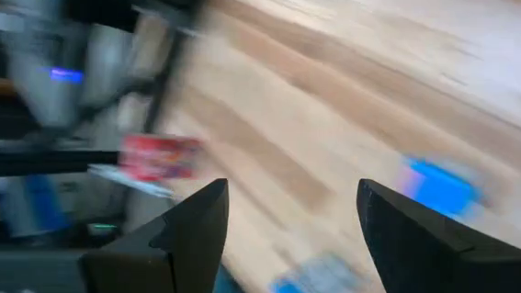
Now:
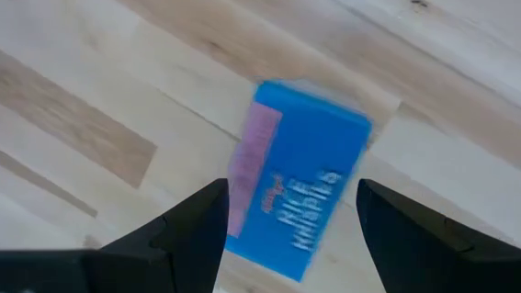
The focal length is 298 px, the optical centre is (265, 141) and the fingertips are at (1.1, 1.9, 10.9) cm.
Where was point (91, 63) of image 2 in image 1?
[300, 135]
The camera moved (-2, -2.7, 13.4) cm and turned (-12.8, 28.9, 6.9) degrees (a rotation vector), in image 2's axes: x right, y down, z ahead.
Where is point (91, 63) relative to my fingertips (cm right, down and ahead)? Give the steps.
Match in image 1: (300, 135)
Lens distortion: small
With the camera's turn undone = (300, 135) rotated by (12.8, -28.9, -6.9) degrees = (136, 68)
Disparity in x = 136 − 91 = 45 px
Pixels from centre = 136 − 265 = -129 px
Depth = (focal length × move right − pixels from centre × move ahead) ÷ disparity = (298 × (-2) − (-129) × 13.4) ÷ 45 = (-596 − (-1728.6)) ÷ 45 = 1132.6 ÷ 45 = 25.2 cm
Right of the camera ≈ -15.0 cm
Down from the camera ≈ -6.7 cm
From the fingertips = (right, down, depth) − fingertips = (-15.0, -6.7, 25.2) − (1.1, 1.9, 10.9) = (-16.1, -8.6, 14.3) cm
If I closed now, would that point be between the fingertips? no
